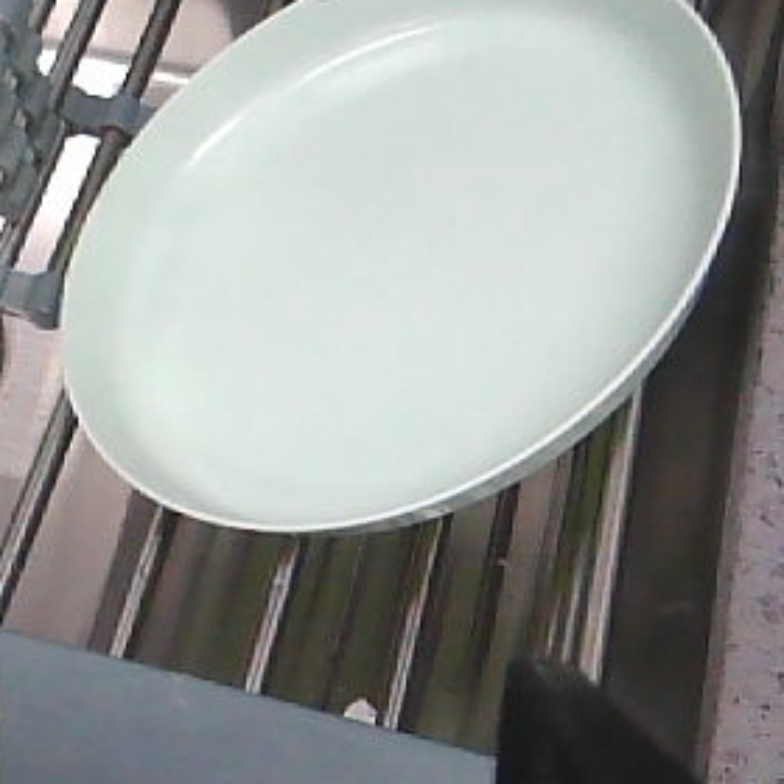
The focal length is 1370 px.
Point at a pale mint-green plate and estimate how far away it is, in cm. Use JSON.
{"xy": [401, 228], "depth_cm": 36.4}
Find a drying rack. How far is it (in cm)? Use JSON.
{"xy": [113, 746], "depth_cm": 23.8}
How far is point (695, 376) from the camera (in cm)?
30.9
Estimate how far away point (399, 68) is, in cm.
39.3
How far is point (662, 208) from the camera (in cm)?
30.5
